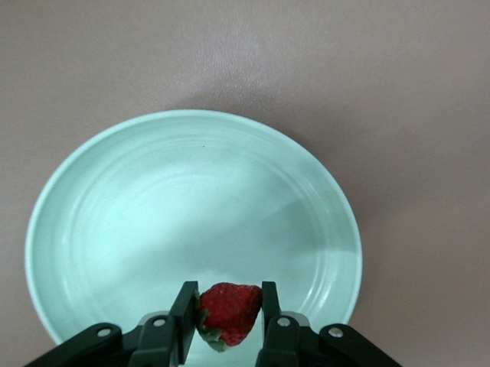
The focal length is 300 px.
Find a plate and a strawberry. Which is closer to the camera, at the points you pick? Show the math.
Plate: at (172, 198), depth ≈ 18.6 cm
Strawberry: at (228, 305), depth ≈ 13.7 cm
Depths: 13.7 < 18.6
Closer to the camera: strawberry
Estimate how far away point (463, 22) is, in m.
0.17
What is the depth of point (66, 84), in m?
0.17
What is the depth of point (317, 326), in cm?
19.7
